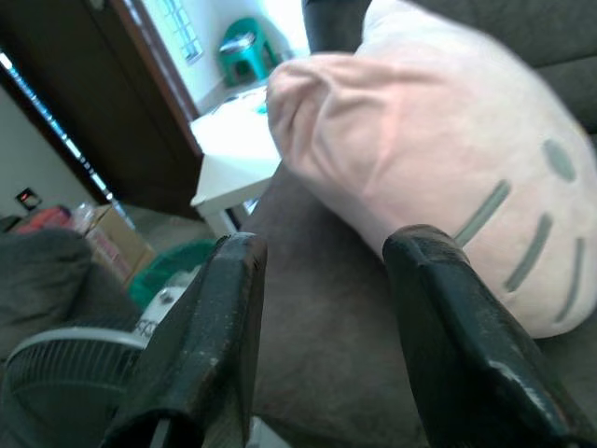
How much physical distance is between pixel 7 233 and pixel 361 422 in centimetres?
76.8

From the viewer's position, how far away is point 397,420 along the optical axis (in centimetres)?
32.6

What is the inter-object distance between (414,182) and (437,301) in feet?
0.75

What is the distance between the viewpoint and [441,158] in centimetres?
28.5

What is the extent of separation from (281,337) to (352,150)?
0.588ft

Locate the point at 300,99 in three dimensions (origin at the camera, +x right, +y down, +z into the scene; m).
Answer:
(0.000, -0.095, 0.298)

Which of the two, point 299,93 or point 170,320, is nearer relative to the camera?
point 170,320

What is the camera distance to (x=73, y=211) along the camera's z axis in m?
1.02

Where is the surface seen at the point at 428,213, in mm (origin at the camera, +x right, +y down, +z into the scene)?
(95, -5, 281)

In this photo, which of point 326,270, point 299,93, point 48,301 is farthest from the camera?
point 48,301

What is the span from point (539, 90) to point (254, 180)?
742 mm

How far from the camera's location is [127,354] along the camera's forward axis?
0.43 metres

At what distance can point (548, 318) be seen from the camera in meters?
0.29

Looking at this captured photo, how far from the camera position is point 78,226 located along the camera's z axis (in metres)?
0.95

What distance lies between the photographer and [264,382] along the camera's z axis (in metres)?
0.34

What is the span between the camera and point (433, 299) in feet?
0.22

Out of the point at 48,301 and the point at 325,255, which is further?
the point at 48,301

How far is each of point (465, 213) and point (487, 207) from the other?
19 mm

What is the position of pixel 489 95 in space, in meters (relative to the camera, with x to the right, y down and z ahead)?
(0.159, -0.105, 0.318)

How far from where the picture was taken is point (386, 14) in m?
0.48

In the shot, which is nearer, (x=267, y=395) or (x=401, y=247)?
(x=401, y=247)

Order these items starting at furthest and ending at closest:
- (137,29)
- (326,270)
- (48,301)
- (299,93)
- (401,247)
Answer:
(137,29) > (48,301) > (326,270) > (299,93) > (401,247)

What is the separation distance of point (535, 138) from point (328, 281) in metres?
0.22
